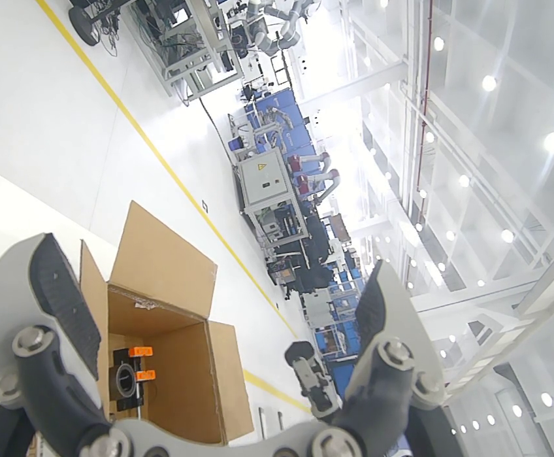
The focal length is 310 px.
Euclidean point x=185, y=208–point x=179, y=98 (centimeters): 174
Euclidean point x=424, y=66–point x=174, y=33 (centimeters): 445
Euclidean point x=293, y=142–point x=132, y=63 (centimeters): 416
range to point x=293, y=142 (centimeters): 649
